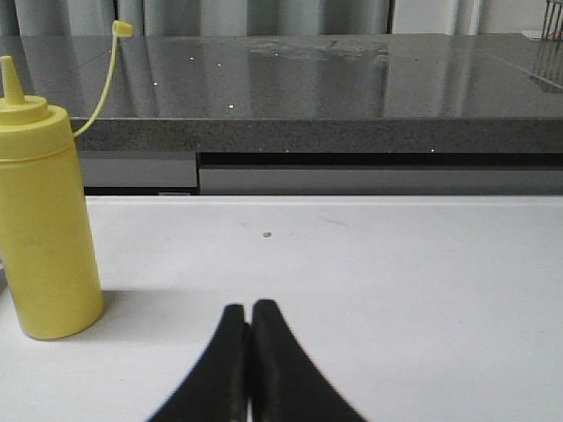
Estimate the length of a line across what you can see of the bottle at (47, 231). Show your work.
Real span ≈ 19.2 cm
Endpoints: (14, 63), (68, 334)
Span in the image = √((68 − 14)² + (334 − 63)²) = 276 px
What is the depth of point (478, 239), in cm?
50.2
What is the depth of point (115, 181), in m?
0.612
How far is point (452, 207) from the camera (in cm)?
56.4
